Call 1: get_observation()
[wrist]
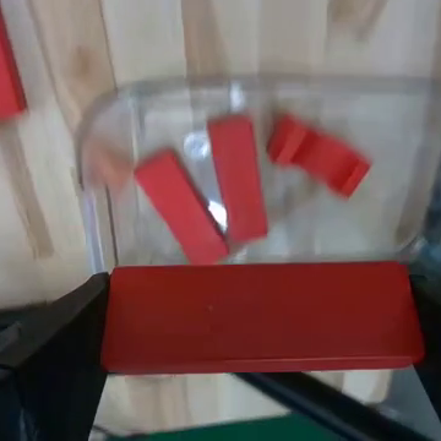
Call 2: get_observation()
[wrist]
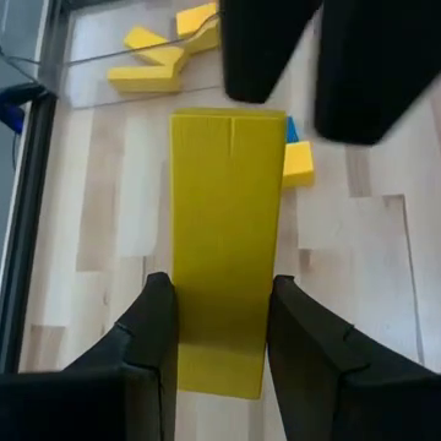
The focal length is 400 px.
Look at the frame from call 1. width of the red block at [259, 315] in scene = 25 mm
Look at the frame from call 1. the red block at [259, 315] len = 74 mm
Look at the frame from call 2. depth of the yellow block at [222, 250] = 91 mm
